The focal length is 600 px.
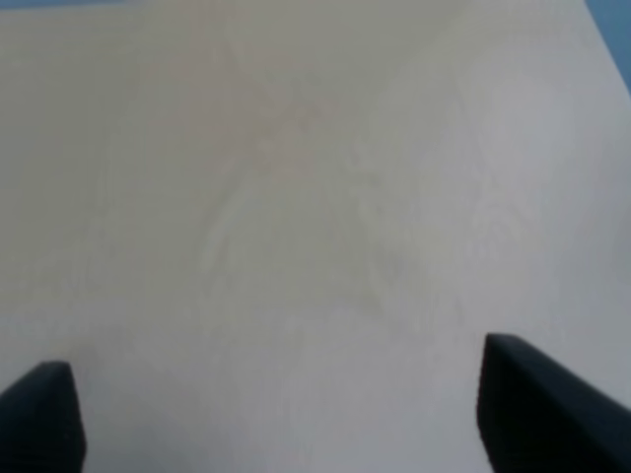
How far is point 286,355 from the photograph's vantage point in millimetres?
395

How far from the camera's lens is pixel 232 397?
1.251 feet

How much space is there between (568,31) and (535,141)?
14.0cm

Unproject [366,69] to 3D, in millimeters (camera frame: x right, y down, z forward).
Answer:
(39, -157, 530)

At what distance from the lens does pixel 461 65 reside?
53.2 centimetres

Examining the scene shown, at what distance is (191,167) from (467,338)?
245 mm

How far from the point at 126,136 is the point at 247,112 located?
0.326ft

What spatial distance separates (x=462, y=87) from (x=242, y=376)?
308 millimetres

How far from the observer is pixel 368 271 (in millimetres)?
427

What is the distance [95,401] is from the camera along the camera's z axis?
1.247ft

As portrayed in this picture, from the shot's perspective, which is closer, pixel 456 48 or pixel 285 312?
pixel 285 312

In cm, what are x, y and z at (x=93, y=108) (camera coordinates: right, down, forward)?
(-19.0, -11.7, 50.7)

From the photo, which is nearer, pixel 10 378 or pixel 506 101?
pixel 10 378

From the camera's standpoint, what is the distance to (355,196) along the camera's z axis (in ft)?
1.511

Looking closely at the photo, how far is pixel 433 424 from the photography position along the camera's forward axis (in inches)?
14.66

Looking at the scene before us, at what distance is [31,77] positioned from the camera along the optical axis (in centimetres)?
52.7

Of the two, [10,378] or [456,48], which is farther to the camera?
[456,48]

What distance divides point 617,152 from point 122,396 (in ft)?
1.340

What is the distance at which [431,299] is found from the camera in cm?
41.6

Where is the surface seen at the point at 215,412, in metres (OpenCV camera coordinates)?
(-0.066, 0.101, 0.376)

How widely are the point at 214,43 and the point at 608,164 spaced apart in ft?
1.144
